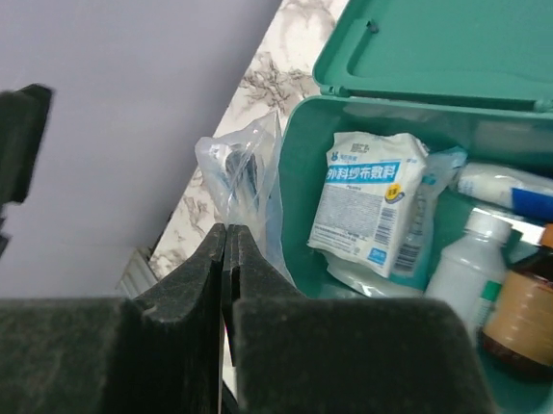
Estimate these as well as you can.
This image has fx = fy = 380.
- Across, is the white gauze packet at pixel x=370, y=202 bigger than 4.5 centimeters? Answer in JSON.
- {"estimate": true}
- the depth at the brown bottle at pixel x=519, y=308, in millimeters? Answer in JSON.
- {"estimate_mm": 246}
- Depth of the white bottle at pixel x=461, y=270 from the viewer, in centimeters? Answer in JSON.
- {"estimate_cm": 27.7}
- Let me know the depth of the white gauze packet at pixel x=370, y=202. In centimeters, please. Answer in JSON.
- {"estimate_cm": 31.0}
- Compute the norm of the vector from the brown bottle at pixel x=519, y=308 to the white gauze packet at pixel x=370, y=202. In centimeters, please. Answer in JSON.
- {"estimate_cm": 12.1}
